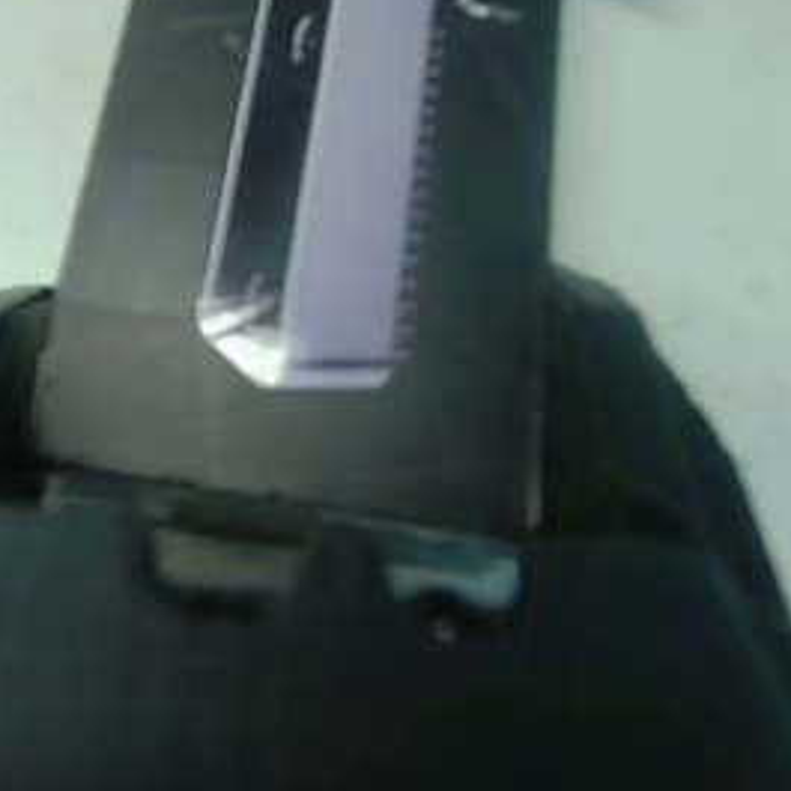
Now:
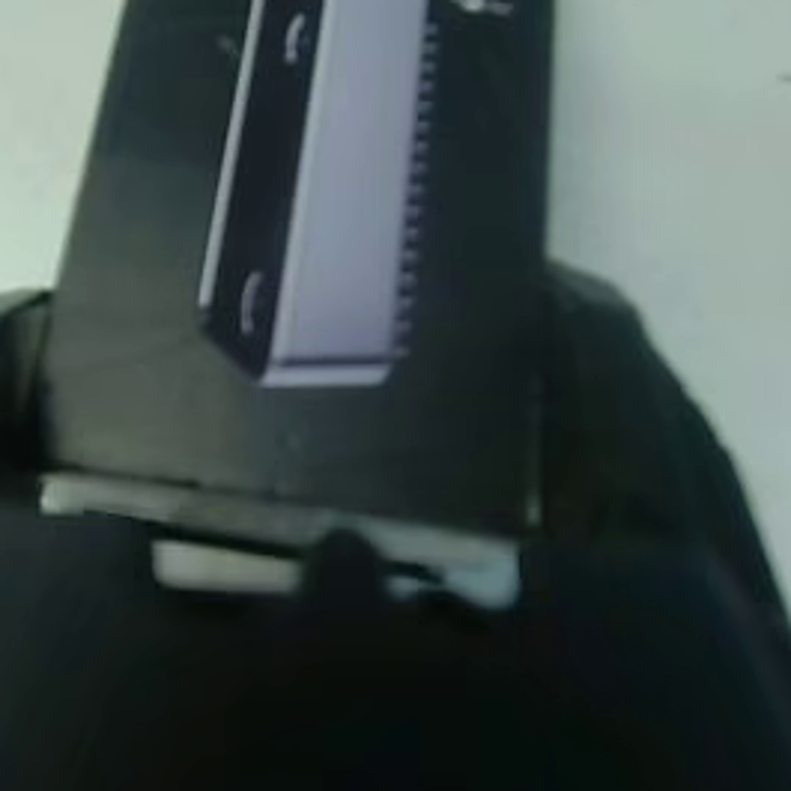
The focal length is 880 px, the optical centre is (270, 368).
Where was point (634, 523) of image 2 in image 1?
on the gripper
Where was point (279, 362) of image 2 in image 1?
moved
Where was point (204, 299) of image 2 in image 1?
moved
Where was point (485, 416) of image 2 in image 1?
moved
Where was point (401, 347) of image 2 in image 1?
moved
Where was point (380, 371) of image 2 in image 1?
moved
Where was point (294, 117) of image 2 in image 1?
moved
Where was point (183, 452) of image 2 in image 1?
moved
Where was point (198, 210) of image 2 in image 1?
moved
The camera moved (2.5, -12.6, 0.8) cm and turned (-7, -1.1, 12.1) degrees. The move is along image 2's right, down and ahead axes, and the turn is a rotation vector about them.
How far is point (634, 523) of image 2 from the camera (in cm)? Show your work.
In image 1: it moves with the camera, so can't triangulate
Estimated depth ≈ 7.2 cm
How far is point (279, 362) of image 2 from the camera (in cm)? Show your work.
In image 1: it moved, so can't triangulate
Estimated depth ≈ 9.4 cm
